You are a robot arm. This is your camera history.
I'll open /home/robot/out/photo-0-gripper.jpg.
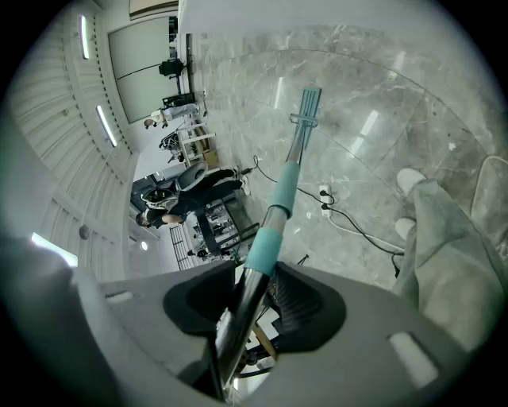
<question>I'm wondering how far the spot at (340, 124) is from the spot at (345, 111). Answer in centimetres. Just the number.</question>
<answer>6.2</answer>
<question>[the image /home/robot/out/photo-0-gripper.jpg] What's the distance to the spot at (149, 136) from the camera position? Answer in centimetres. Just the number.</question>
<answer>324.3</answer>
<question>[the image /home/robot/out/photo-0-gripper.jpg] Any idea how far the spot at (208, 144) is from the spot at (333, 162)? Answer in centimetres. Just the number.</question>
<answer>340.4</answer>
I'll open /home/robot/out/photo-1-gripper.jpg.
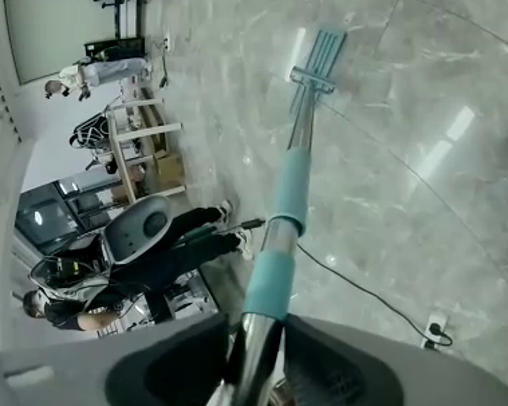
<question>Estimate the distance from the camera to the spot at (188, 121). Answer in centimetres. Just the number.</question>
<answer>185.5</answer>
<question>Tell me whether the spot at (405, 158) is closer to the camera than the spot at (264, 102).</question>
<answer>Yep.</answer>
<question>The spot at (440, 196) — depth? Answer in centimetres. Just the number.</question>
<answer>41.0</answer>
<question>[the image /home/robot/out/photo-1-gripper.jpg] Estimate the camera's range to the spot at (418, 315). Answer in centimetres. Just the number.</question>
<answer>50.0</answer>
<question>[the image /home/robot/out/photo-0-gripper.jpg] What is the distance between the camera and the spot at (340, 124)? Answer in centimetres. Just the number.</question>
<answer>41.6</answer>
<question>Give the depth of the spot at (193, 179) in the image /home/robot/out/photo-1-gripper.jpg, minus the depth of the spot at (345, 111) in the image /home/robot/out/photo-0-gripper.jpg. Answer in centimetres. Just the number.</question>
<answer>183.0</answer>
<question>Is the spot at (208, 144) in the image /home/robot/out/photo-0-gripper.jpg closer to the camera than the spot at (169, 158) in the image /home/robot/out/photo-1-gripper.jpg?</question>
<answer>Nope.</answer>
